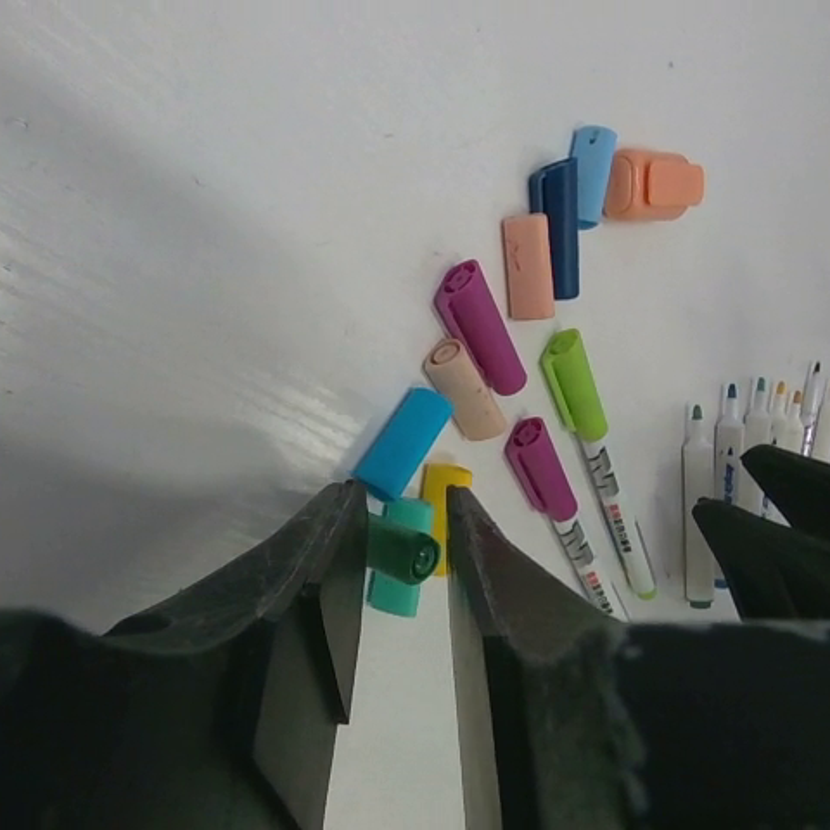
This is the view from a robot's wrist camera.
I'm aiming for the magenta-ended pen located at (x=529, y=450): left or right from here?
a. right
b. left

a

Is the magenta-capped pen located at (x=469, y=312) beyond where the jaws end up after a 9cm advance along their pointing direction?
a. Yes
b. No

b

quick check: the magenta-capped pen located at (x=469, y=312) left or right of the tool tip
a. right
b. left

a

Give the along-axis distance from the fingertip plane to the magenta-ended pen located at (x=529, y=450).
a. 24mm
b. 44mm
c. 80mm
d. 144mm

b

